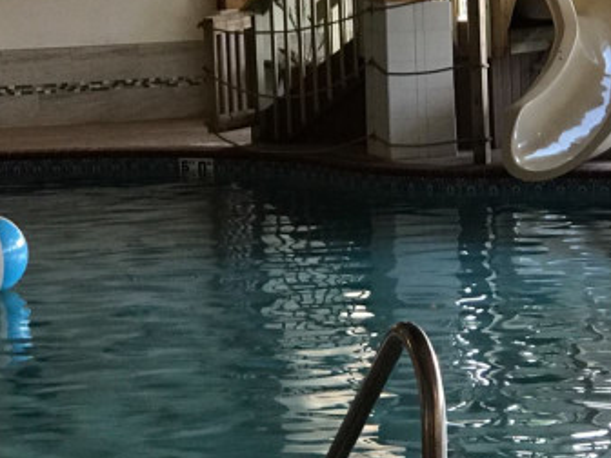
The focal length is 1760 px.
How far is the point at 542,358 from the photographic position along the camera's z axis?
23.3ft

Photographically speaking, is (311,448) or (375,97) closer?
(311,448)

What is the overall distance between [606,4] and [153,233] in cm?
361

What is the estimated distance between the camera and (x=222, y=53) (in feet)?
49.4

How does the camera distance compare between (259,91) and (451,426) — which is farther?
(259,91)

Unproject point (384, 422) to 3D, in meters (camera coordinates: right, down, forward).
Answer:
(0.28, 0.70, 6.32)

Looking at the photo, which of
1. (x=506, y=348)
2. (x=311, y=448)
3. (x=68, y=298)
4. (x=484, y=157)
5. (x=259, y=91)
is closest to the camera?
(x=311, y=448)

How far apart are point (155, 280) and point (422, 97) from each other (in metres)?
3.93

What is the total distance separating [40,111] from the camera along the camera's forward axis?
54.1 ft

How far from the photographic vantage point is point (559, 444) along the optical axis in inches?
232

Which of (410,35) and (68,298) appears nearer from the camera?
(68,298)

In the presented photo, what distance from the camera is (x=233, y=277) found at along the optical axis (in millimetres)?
9293

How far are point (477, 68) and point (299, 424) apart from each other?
6.09 meters

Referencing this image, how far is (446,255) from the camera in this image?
9640mm

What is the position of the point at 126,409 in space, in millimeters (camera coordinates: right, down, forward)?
(-673, 683, 6716)

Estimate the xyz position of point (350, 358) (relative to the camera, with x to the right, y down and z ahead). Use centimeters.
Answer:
(18, 54, 730)

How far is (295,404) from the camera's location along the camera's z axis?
6.63 metres

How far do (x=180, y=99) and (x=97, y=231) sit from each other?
5.90 m

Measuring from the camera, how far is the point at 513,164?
434 inches

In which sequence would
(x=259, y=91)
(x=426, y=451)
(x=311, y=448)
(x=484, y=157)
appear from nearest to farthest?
(x=426, y=451), (x=311, y=448), (x=484, y=157), (x=259, y=91)

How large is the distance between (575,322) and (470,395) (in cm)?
128

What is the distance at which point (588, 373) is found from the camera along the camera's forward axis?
680cm

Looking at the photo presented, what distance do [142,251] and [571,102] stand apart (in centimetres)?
317
